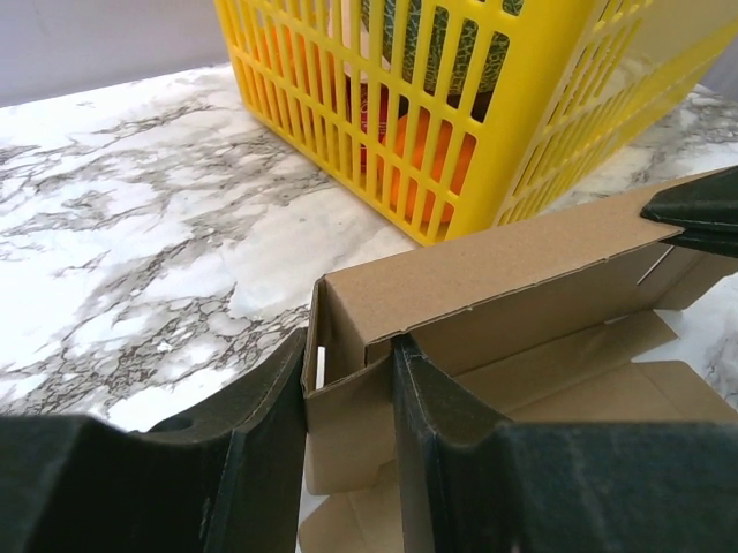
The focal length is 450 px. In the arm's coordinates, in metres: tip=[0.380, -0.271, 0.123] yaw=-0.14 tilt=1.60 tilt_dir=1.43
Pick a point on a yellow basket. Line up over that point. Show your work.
Yellow basket: pixel (482, 144)
Going straight down, the gripper lands at: (352, 338)
Offset right in the image: about 0.060 m
Offset up in the image: about 0.107 m
Image right, in the arm's axes = (cos(yaw), sin(yaw)) = (cos(-0.14), sin(-0.14)) = (0.990, -0.140)
Image up, in the arm's axes = (-sin(yaw), cos(yaw)) = (0.140, 0.990)
Move = offset right * image right + offset up * image up = 0.060 * (0.990, -0.140) + 0.107 * (0.140, 0.990) = (0.074, 0.098) m
Target = tip + move = (0.380, -0.271) + (0.074, 0.098) = (0.454, -0.173) m
Distance to move = sqrt(0.074^2 + 0.098^2) = 0.123 m
Lined up before the move (within 0.02 m)? 0.123 >= 0.02, so no
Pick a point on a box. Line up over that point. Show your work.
Box: pixel (532, 310)
Going straight down, the gripper lands at: (352, 338)
Offset right in the image: about 0.089 m
Offset up in the image: about 0.050 m
Image right, in the arm's axes = (cos(yaw), sin(yaw)) = (cos(-0.14), sin(-0.14)) = (0.990, -0.140)
Image up, in the arm's axes = (-sin(yaw), cos(yaw)) = (0.140, 0.990)
Move = offset right * image right + offset up * image up = 0.089 * (0.990, -0.140) + 0.050 * (0.140, 0.990) = (0.095, 0.037) m
Target = tip + move = (0.380, -0.271) + (0.095, 0.037) = (0.475, -0.234) m
Distance to move = sqrt(0.095^2 + 0.037^2) = 0.102 m
Lined up before the move (within 0.02 m)? 0.102 >= 0.02, so no
